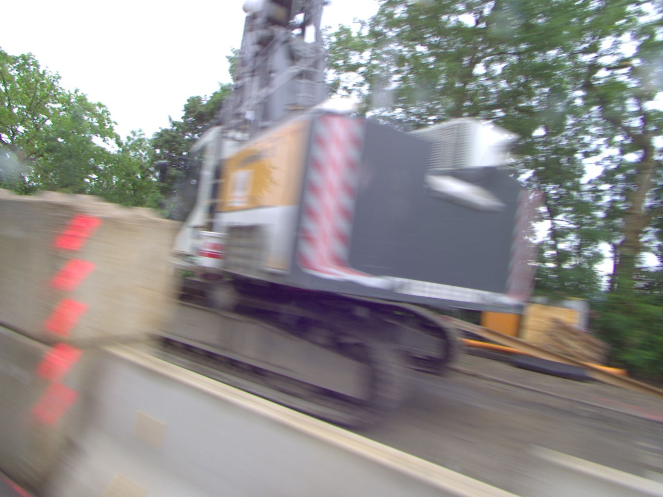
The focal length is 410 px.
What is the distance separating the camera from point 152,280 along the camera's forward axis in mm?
2698

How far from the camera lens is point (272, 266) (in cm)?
371

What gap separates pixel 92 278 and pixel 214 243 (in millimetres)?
2318

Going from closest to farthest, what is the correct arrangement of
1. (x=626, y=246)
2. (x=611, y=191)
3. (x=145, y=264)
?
1. (x=145, y=264)
2. (x=626, y=246)
3. (x=611, y=191)

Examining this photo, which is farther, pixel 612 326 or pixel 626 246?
pixel 626 246

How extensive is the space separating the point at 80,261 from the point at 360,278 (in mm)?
1978

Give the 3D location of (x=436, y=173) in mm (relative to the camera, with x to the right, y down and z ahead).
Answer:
(941, -647, 3730)

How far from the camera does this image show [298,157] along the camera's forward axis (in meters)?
3.58

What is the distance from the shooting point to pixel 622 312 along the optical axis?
984cm

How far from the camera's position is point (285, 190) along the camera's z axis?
3716mm

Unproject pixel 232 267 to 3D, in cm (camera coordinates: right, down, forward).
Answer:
(-109, 20, 443)

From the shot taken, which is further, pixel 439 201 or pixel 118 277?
pixel 439 201

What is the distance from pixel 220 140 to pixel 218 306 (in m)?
2.44

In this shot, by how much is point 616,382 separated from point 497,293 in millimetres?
5631

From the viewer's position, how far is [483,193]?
4.30 meters

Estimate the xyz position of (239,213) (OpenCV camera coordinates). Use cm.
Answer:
(-107, -39, 471)

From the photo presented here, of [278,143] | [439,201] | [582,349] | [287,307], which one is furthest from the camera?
[582,349]

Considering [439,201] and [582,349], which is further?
[582,349]

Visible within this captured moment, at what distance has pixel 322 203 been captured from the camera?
10.7 ft

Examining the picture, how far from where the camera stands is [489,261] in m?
4.14

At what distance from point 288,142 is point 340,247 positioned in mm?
1160

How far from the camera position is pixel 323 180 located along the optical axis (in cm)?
326

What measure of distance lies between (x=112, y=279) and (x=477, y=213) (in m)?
3.23
